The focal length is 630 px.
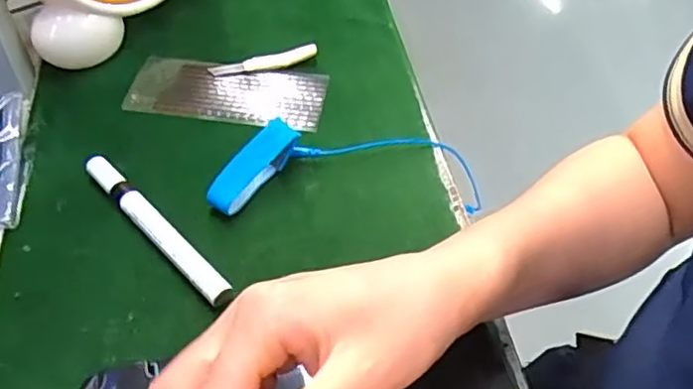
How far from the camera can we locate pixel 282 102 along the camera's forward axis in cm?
48.5

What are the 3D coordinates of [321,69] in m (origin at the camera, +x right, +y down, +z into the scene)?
(-0.021, -0.101, 0.510)

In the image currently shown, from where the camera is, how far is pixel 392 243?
42.0 cm

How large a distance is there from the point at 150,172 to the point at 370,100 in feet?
0.576

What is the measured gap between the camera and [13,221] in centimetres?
40.0

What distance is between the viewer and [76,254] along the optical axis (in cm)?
40.1

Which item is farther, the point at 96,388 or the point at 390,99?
the point at 390,99

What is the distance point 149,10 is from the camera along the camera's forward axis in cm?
52.6

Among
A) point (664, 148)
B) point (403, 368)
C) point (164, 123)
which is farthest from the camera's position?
point (164, 123)

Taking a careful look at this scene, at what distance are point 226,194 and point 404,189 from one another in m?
0.124

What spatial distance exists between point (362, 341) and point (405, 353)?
0.057 ft

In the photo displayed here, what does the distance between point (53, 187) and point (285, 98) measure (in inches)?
6.99

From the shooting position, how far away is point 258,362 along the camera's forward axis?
222mm

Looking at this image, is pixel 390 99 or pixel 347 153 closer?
pixel 347 153

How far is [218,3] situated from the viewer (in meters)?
0.580

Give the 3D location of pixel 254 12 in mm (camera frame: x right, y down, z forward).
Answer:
(-84, -166, 573)

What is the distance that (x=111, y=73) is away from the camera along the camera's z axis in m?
0.509

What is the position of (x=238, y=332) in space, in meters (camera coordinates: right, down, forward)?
(-0.038, 0.049, 0.223)

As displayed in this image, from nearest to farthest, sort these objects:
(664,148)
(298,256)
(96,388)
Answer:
(96,388)
(664,148)
(298,256)

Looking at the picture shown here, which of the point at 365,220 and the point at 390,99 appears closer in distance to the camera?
the point at 365,220

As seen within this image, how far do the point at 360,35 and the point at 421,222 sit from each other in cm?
19.5

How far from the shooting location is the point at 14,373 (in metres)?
0.343

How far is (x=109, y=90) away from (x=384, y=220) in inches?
9.78
